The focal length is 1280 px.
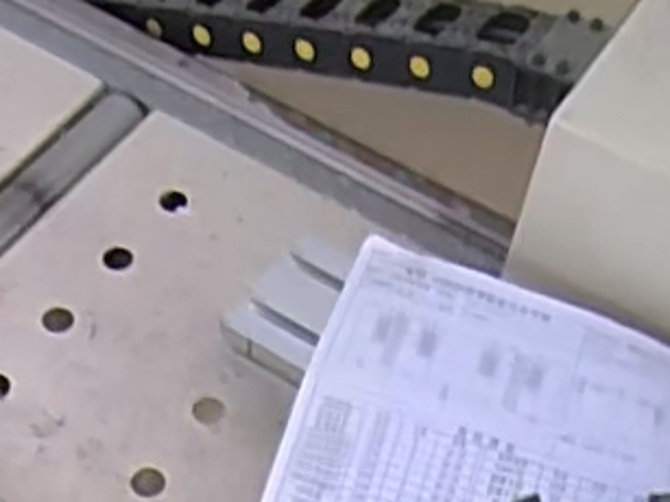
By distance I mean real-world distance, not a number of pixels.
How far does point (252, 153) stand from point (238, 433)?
212 mm

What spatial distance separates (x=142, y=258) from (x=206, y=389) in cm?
10.2

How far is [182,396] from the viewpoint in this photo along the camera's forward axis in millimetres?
771

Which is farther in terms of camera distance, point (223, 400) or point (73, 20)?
point (73, 20)

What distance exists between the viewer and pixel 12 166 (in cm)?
86.5

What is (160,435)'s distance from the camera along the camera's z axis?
0.753 m

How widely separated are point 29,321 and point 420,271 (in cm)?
25.0

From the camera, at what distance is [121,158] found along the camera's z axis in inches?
34.27

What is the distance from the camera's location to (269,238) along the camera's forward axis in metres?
0.839

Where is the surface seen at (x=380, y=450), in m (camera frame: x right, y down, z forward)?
(0.024, 0.103, 0.654)

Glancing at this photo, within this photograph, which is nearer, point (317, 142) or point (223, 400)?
point (223, 400)

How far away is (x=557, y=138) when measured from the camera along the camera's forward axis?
682mm

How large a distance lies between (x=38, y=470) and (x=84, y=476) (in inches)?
1.03

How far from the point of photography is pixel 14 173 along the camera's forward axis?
0.862 m

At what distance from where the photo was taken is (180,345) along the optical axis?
78.8 centimetres

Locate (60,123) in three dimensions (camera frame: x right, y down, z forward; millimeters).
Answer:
(-191, -88, 891)

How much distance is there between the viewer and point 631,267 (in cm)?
72.1

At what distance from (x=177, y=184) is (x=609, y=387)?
0.330m

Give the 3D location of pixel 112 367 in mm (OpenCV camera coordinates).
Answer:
(-136, 71, 775)

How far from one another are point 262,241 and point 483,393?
0.743ft

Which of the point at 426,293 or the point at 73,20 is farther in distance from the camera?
the point at 73,20
